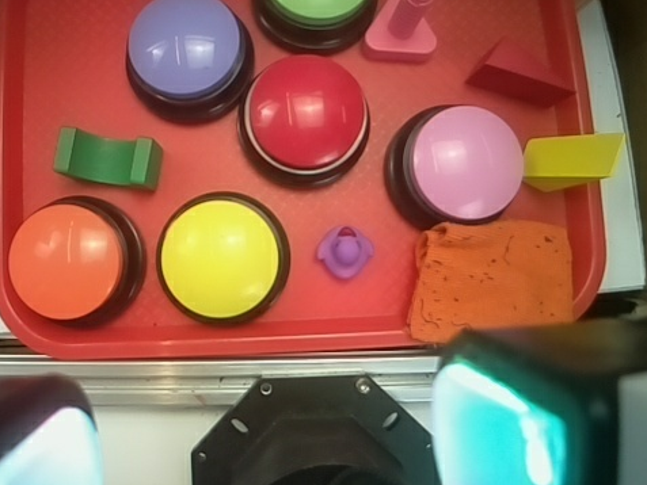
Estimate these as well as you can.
camera to the red tray @ (34,73) distance pls
A: 147 mm
B: 283 mm
B: 283 mm
Any idea how far the purple button @ (185,45) is from the yellow button @ (221,254)?
A: 21 mm
B: 71 mm
C: 39 mm
D: 130 mm
D: 130 mm
Tell me the distance between the orange cloth @ (494,279) and the tiny purple duck @ (345,251).
A: 188 mm
B: 94 mm
B: 94 mm
Taking depth into account, what's the distance between the red tray @ (34,73) and the green arch block @ (107,157)?
A: 90 mm
B: 304 mm
C: 556 mm
D: 166 mm
A: 90 mm
How far into the scene is the yellow button @ (221,254), counting from the camera?
A: 557 mm
B: 381 mm
C: 179 mm
D: 261 mm
D: 261 mm
Can you tell how far the tiny purple duck @ (345,251) is from the camera?
A: 282 mm
B: 155 mm
A: 282 mm
What is the true 3D distance from pixel (442,60) to pixel (467,190)?
A: 104 mm
B: 216 mm
C: 449 mm
A: 104 mm
